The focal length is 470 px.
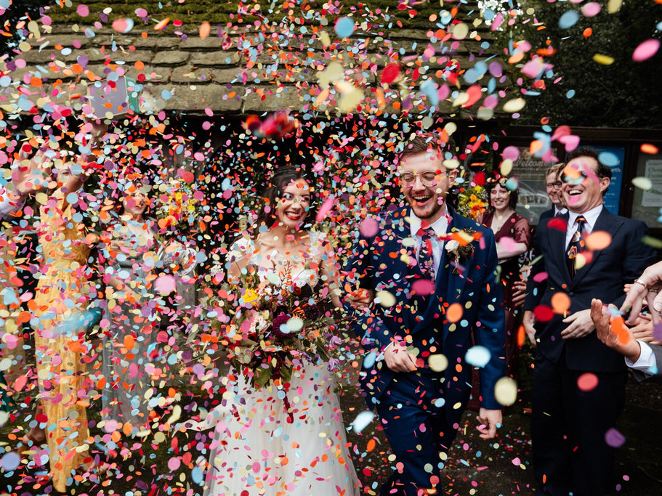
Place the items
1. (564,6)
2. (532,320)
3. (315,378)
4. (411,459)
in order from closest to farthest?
(411,459) → (315,378) → (532,320) → (564,6)

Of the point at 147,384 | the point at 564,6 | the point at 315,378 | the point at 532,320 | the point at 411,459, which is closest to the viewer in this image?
the point at 411,459

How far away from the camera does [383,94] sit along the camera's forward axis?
462 cm

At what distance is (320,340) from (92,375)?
294 cm

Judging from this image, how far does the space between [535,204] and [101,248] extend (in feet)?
15.8

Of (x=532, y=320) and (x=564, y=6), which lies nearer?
(x=532, y=320)

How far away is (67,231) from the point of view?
3.71 meters

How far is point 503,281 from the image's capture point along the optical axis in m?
4.90

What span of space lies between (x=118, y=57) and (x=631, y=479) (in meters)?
6.78

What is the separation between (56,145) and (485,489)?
418cm

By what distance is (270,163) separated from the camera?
5.54m

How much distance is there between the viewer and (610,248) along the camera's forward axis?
3.31 m

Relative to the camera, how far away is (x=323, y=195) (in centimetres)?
373

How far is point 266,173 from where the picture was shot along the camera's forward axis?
5250 mm

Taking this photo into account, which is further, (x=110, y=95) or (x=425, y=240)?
(x=110, y=95)

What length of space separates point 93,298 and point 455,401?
2.99m

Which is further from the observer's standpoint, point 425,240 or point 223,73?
point 223,73

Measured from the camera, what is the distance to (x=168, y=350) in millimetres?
2896

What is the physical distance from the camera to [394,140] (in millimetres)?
4363

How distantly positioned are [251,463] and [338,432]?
0.63m

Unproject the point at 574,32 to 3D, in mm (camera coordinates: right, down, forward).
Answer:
(8288, -7351, 16021)

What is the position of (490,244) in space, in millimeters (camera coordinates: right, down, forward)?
(1002, -23, 2957)

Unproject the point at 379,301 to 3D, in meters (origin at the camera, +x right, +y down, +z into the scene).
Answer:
(0.30, 0.33, 2.88)
